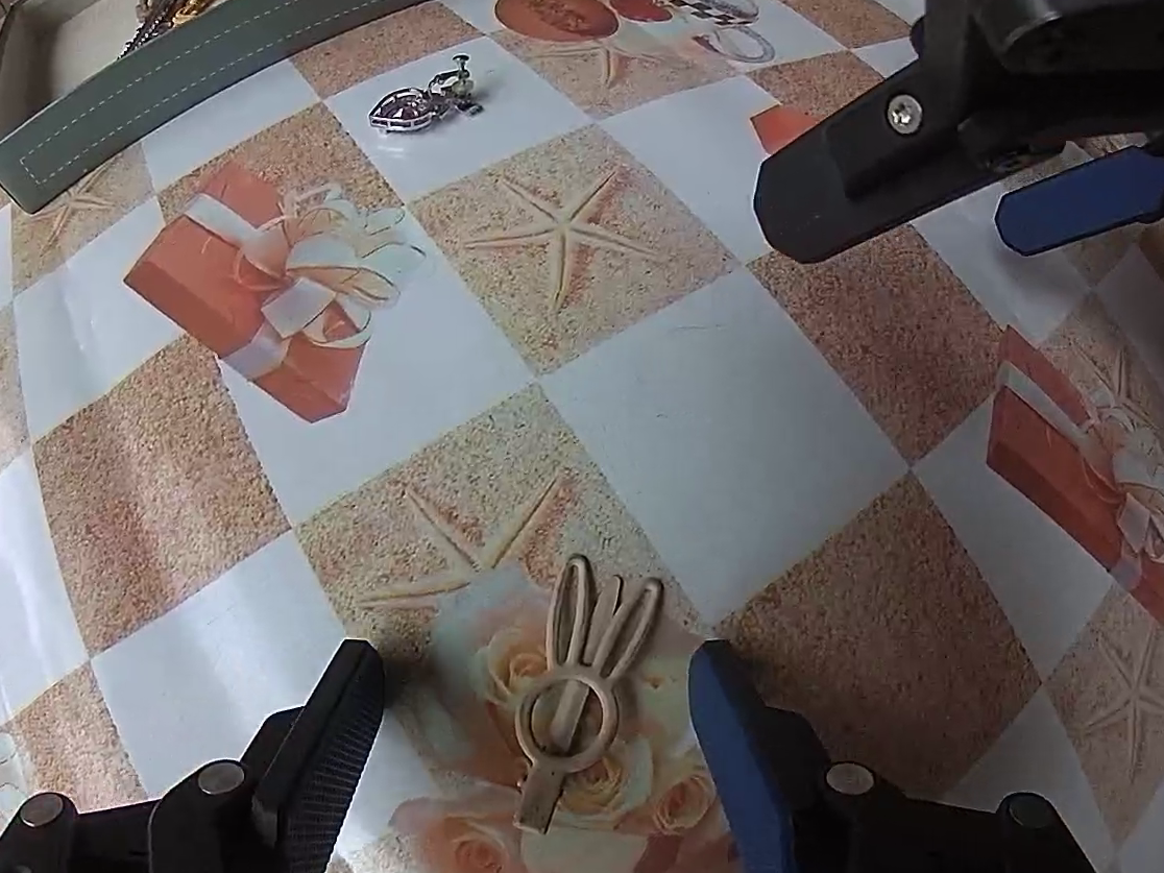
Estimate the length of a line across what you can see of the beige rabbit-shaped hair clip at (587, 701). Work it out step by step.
Actual size ≈ 1.9 cm
Edge pixels: (529, 682), (620, 713)
Apparent size = √((620 - 529)² + (713 - 682)²) = 96 px
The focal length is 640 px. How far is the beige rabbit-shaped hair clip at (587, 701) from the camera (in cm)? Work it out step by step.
Depth = focal length · actual size / apparent size = 640 · 1.9 / 96 = 12.7 cm
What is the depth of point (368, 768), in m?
0.117
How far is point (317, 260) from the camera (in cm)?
15.6
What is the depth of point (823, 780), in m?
0.074
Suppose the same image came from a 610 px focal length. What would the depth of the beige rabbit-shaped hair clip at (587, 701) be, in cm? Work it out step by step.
Depth = focal length · actual size / apparent size = 610 · 1.9 / 96 = 12.1 cm
